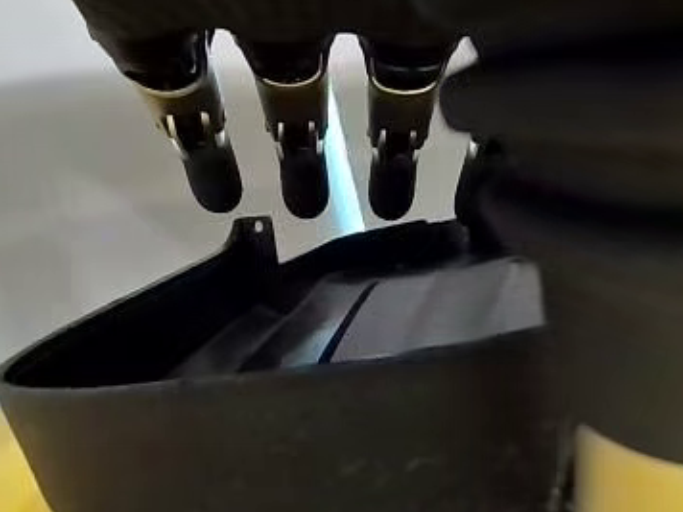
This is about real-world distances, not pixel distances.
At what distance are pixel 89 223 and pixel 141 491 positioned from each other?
58.5 cm

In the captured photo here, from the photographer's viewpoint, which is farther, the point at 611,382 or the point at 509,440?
the point at 509,440

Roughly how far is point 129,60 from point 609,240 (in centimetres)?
11.6

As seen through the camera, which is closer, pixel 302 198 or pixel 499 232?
pixel 499 232

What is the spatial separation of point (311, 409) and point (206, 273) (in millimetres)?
149

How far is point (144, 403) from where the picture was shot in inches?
4.44

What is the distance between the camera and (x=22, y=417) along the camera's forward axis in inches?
5.24

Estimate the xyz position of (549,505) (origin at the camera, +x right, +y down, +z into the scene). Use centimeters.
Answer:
(4.1, 4.9, 11.2)

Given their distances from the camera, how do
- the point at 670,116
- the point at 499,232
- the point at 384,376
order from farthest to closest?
the point at 384,376 > the point at 499,232 > the point at 670,116

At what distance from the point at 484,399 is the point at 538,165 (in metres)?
0.052

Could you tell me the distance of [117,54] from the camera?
0.448 feet

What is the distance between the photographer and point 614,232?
0.193 ft

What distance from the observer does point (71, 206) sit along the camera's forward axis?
64.6cm

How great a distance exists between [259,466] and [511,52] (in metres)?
0.083

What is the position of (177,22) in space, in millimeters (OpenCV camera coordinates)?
(-26, -35, 101)

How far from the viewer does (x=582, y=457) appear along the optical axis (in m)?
0.073

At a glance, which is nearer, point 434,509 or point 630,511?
point 630,511

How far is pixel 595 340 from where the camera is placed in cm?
6.4

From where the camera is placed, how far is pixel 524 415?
10.6 centimetres

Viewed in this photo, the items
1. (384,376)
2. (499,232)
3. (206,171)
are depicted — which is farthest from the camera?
(206,171)

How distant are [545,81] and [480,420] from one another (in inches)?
2.52

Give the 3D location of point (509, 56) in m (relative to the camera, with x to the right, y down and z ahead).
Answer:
(0.017, -0.019, 0.066)

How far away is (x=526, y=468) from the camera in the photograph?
0.359 feet
